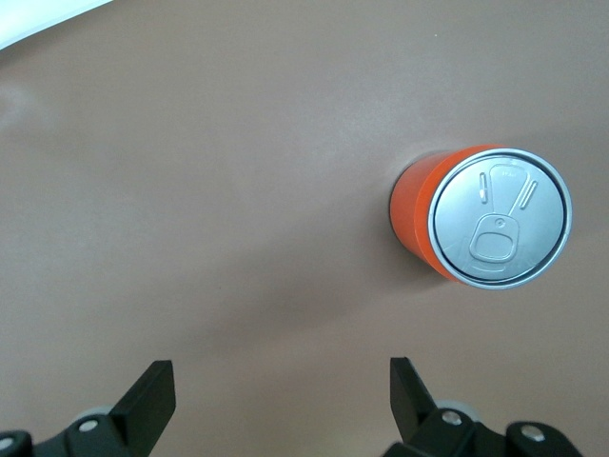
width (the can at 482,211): 16.8 cm.
